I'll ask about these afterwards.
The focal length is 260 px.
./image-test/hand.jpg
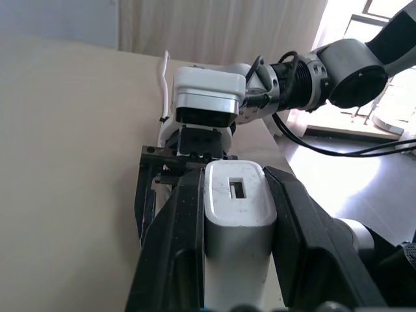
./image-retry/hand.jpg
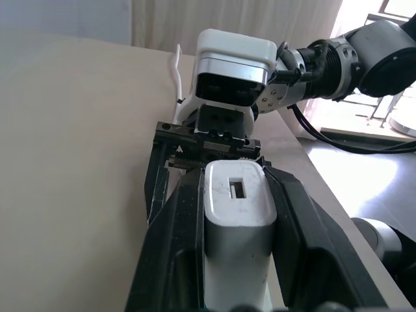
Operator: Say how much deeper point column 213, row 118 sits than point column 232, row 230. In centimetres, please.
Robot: 10.4
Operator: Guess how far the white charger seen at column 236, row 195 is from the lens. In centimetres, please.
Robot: 8.3
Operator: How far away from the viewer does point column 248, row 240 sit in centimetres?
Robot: 7.3
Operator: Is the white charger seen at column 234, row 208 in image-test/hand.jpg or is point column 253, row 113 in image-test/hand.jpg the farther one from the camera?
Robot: point column 253, row 113 in image-test/hand.jpg
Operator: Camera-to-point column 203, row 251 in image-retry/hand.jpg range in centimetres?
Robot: 6.3
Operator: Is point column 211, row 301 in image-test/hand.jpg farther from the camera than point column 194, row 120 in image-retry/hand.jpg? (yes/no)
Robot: No
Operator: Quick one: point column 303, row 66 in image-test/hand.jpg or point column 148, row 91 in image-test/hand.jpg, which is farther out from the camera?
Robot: point column 148, row 91 in image-test/hand.jpg
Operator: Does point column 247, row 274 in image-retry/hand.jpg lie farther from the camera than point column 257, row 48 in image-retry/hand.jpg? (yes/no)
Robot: No
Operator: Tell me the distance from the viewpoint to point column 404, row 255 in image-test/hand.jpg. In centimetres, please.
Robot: 33.1
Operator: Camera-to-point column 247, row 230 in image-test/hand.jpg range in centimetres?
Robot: 7.3
